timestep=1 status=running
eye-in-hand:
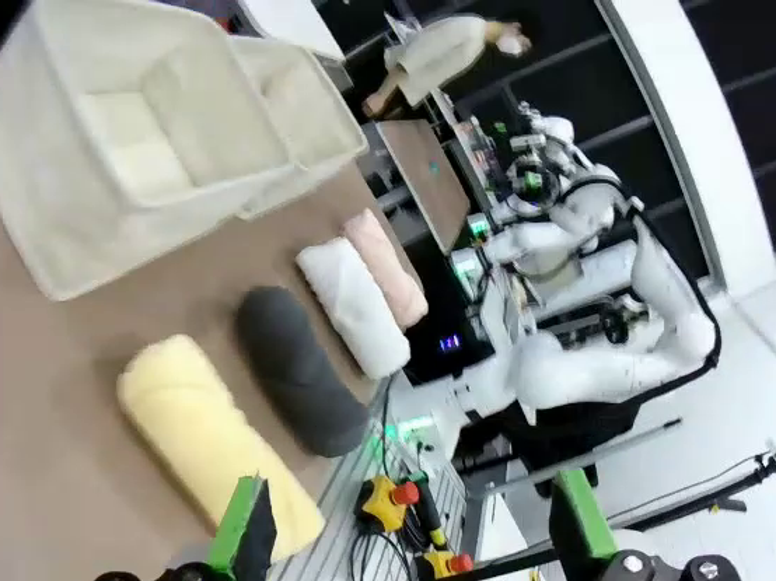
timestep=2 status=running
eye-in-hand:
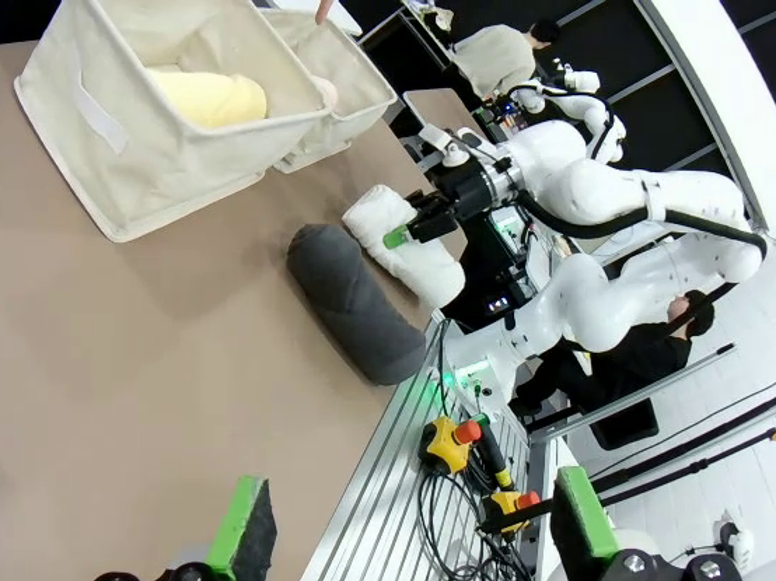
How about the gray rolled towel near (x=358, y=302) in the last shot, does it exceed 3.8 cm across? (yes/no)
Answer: Yes
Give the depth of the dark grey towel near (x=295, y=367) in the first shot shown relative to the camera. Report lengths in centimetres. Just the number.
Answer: 52.7
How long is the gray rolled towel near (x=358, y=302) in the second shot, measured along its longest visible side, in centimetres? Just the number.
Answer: 21.0
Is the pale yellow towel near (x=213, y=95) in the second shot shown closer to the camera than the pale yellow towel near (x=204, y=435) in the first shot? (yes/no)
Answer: No
